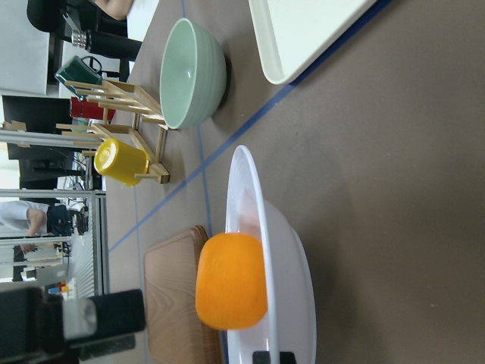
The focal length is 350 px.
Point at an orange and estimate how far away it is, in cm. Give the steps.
Position in the image: (231, 302)
Endpoints: (231, 233), (231, 328)
Apparent span = 328 − 233 = 95 px
Actual span ≈ 6.6 cm
Depth = focal length × actual span ÷ apparent span = 350 × 6.6 ÷ 95 = 24.3 cm
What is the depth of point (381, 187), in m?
0.243
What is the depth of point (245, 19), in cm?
41.0
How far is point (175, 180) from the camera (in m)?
0.609
